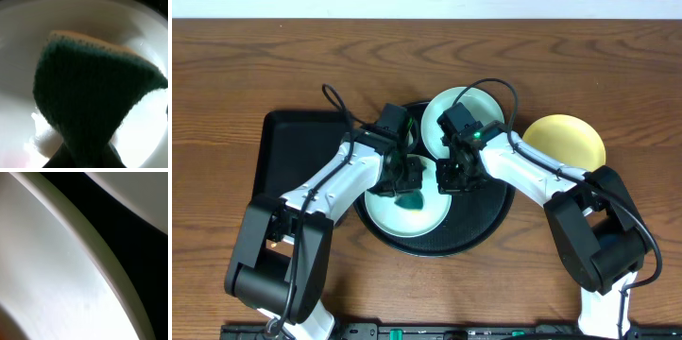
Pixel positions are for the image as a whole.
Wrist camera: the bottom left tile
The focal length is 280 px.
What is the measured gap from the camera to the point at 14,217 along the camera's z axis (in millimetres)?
100

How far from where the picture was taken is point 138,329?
0.275 ft

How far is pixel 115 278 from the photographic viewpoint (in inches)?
3.39

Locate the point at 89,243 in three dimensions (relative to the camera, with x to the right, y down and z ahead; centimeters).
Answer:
(0.2, -0.4, 8.7)

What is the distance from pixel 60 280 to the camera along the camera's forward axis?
3.89 inches

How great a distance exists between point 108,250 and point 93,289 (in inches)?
0.55

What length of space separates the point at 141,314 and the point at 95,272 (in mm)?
20

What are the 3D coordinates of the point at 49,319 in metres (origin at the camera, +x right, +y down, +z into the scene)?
(-0.012, 0.023, 0.109)

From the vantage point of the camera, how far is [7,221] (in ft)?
0.338

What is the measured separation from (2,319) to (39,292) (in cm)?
2.7

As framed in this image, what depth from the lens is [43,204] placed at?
91mm

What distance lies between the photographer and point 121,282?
0.086m

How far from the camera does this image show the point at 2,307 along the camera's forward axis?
0.120 m

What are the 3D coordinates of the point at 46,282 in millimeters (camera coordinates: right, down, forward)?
(-12, 9, 103)

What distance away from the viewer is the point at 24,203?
0.095 metres

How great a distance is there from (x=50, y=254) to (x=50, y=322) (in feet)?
0.091

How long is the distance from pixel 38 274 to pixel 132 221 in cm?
4.0

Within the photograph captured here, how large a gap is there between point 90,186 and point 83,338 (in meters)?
0.053
